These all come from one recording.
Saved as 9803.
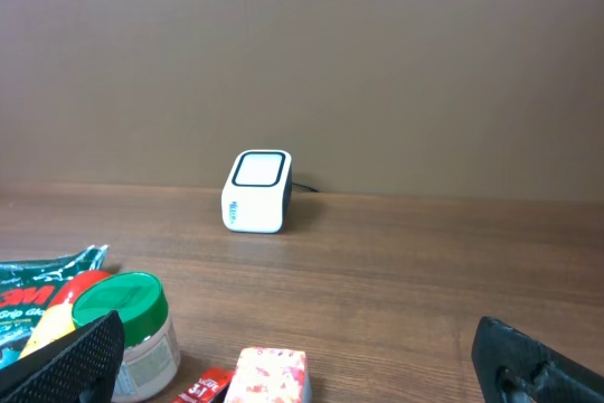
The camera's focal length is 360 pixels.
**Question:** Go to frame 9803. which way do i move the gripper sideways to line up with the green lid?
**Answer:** Left.

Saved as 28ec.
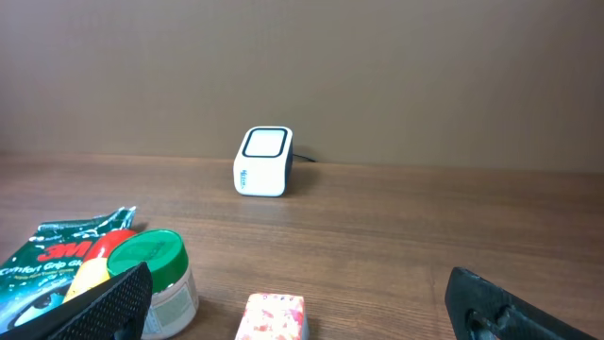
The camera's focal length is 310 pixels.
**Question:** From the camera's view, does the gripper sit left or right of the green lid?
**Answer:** Right.

